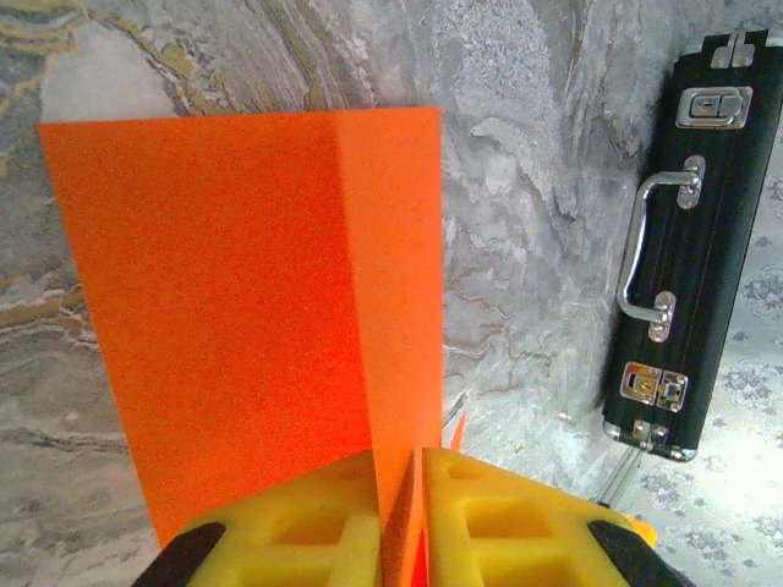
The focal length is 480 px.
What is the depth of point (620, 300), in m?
0.351
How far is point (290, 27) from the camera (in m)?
0.096
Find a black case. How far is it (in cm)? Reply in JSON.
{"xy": [685, 232], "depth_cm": 33.0}
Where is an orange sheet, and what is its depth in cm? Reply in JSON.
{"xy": [233, 269], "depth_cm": 9.2}
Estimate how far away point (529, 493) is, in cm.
7.1
